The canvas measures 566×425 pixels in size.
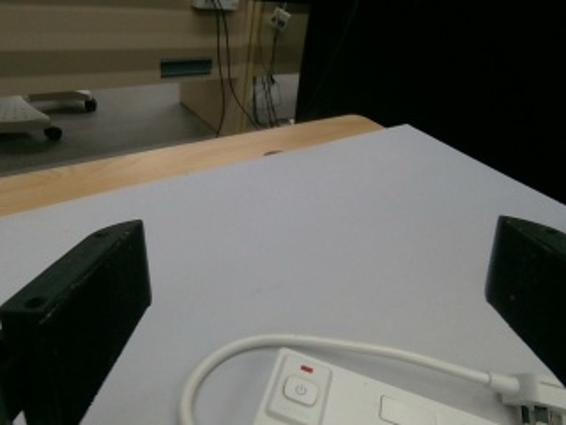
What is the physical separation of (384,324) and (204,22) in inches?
52.08

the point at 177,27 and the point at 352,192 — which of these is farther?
the point at 177,27

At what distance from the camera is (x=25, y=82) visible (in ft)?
3.704

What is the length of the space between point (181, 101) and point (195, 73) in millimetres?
623

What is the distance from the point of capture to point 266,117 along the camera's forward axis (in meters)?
1.769

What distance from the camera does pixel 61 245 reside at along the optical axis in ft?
0.975

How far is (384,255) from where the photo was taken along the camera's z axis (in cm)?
35.0

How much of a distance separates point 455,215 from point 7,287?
41.7 cm

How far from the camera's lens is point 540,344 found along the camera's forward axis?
82 millimetres

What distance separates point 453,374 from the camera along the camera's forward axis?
23.5 cm

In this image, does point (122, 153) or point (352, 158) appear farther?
point (122, 153)

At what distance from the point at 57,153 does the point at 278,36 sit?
38.13 inches

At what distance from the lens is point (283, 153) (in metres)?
0.480

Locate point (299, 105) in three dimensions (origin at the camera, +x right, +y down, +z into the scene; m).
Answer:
(0.070, -0.442, 1.587)

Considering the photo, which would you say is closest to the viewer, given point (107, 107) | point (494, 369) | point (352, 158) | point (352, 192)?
point (494, 369)

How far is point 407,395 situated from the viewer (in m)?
0.215

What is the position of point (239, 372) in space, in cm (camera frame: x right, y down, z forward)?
(-2.7, 9.9, 23.6)

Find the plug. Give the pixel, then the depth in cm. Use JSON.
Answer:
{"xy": [542, 395], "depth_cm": 22.0}
